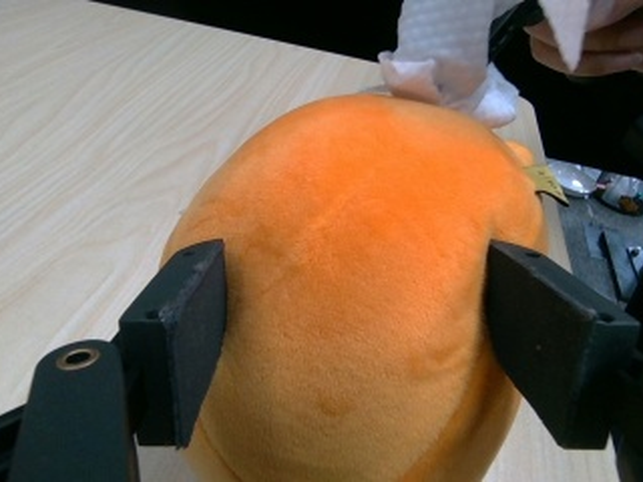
* **the plush seen at (x=362, y=272) camera depth:** 0.090m
* **range to the wipe seen at (x=447, y=61):** 0.127m
* **closer to viewer point (x=493, y=400) vs point (x=455, y=61):** Point (x=493, y=400)
* **true distance point (x=21, y=95) to the plush seen at (x=362, y=272):** 0.339m
* **farther one between point (x=21, y=95) and point (x=250, y=450):** Point (x=21, y=95)
* **point (x=493, y=400) ↔ the wipe seen at (x=447, y=61) distance:** 0.093m
* **straight-line distance point (x=625, y=141) to point (x=455, y=61):** 0.279m
